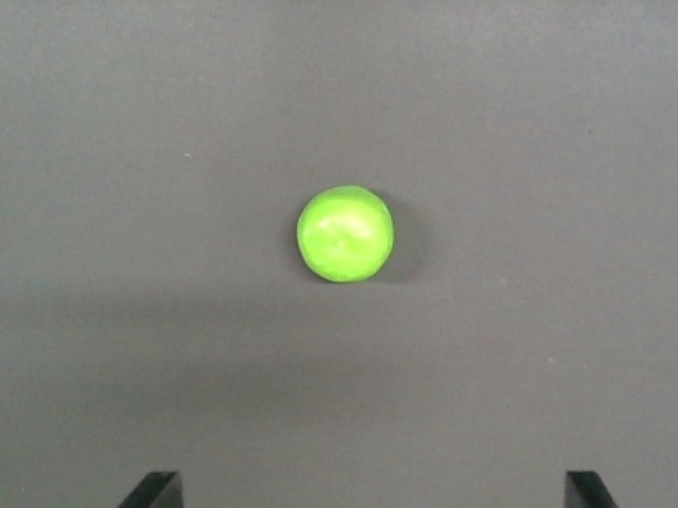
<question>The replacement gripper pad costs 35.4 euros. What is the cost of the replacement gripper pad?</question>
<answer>The replacement gripper pad costs 35.4 euros.</answer>
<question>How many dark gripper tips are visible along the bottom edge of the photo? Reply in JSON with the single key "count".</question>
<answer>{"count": 2}</answer>
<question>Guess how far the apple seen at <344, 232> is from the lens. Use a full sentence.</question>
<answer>The distance from the camera to the apple seen at <344, 232> is 499 millimetres.</answer>
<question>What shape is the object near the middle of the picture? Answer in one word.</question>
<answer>Round</answer>
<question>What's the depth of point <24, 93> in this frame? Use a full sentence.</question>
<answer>In this image, the depth of point <24, 93> is roughly 573 millimetres.</answer>
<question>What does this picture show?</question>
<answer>A shiny, bright green, apple-like round object sits on a plain grey surface, with two dark gripper tips at the bottom edge.</answer>
